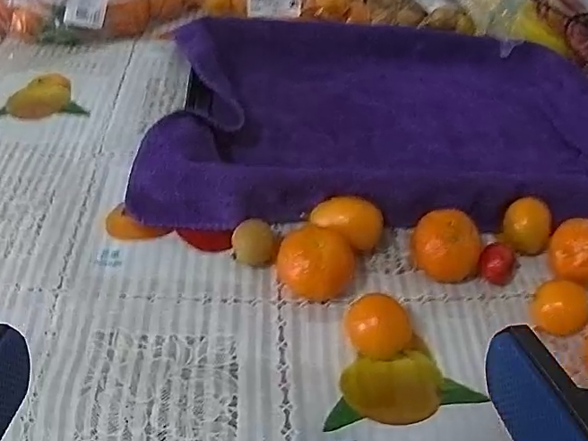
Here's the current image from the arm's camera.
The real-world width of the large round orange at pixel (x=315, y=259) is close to 4.1 centimetres.
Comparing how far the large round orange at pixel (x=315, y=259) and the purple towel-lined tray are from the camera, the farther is the purple towel-lined tray.
